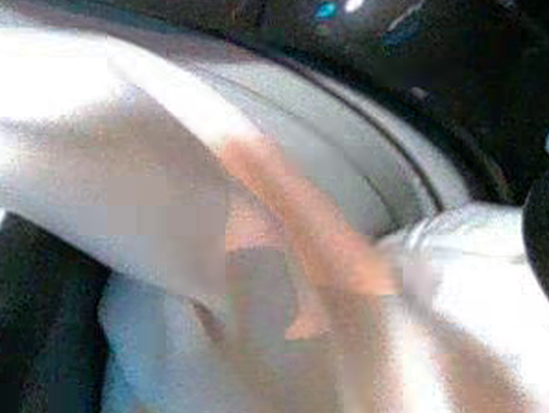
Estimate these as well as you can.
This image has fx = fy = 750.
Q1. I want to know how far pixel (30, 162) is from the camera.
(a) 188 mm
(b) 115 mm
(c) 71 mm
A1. (c) 71 mm

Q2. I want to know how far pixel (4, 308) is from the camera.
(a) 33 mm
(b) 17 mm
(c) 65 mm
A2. (c) 65 mm

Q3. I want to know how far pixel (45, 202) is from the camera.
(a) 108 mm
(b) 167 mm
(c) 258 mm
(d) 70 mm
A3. (d) 70 mm

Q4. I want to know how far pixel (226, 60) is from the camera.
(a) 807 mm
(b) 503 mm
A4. (b) 503 mm

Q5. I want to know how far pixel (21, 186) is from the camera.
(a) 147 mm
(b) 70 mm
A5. (b) 70 mm

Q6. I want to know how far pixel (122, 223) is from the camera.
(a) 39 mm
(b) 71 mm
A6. (b) 71 mm

